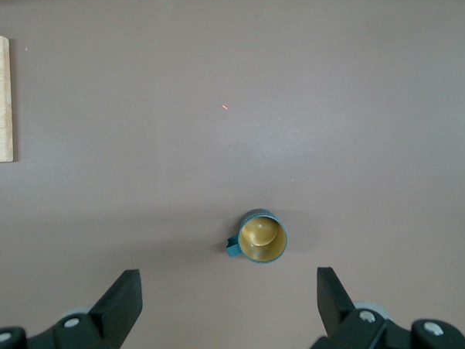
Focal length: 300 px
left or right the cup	right
